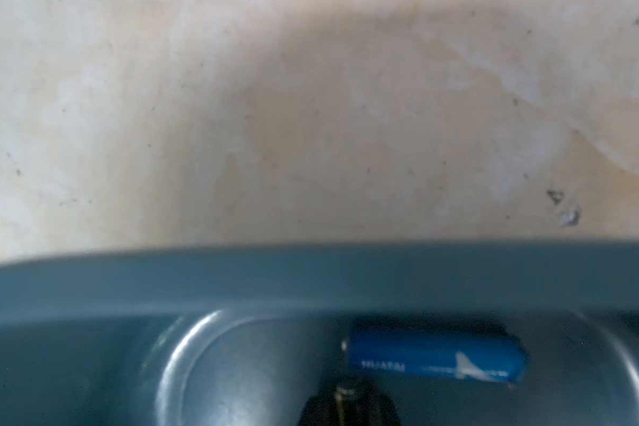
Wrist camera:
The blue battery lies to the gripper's right.
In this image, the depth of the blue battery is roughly 8.4 cm.
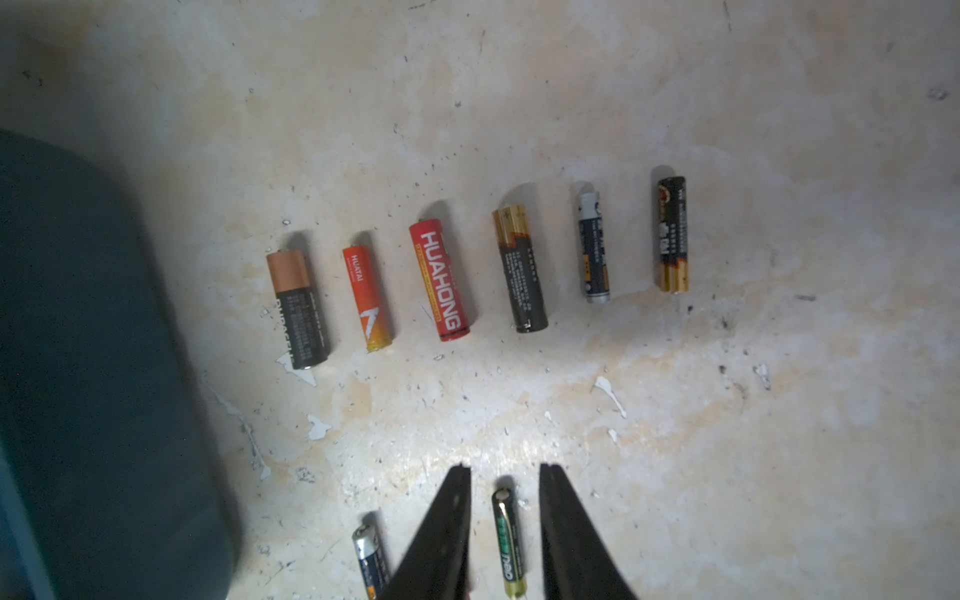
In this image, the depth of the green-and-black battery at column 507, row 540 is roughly 15.0 cm.
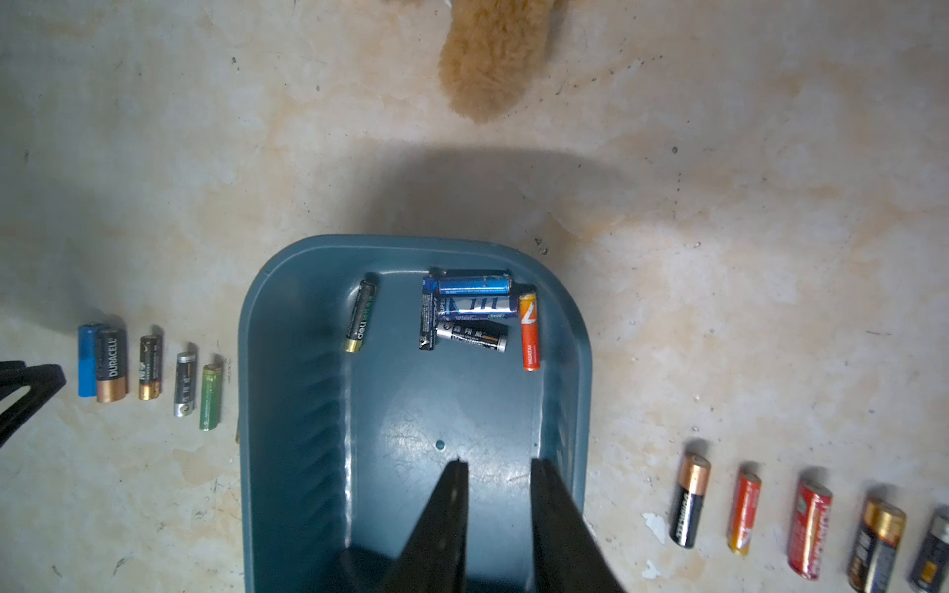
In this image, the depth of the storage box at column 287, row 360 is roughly 17.8 cm.
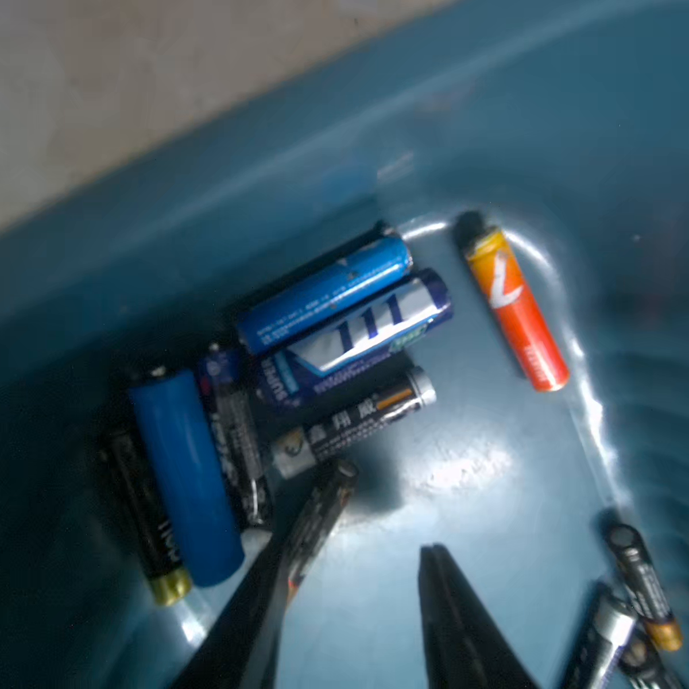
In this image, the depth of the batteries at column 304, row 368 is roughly 8.5 cm.
